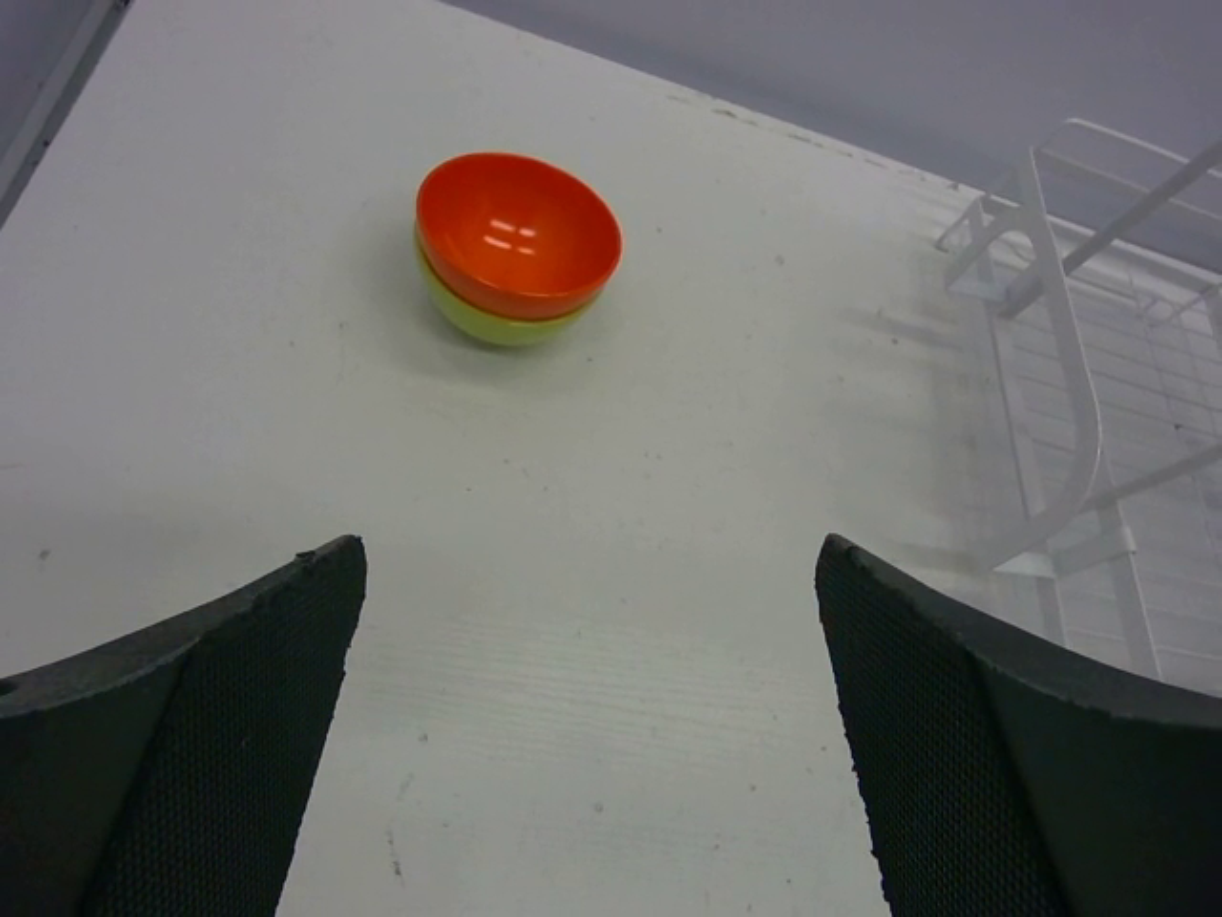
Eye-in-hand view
<question>Test: the plain orange bowl width greater than 8 in?</question>
<answer>No</answer>
<question>Depth of the plain orange bowl from the viewer? (Unit: inches) Roughly is fine.</question>
<answer>17 in</answer>
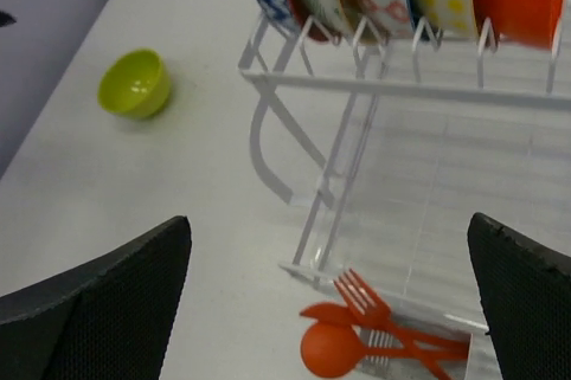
<question>Test: the lime-green bowl width greater than 2.1 in?</question>
<answer>Yes</answer>
<question>Depth of the lime-green bowl from the viewer? (Unit: inches) Roughly is fine.</question>
<answer>28 in</answer>
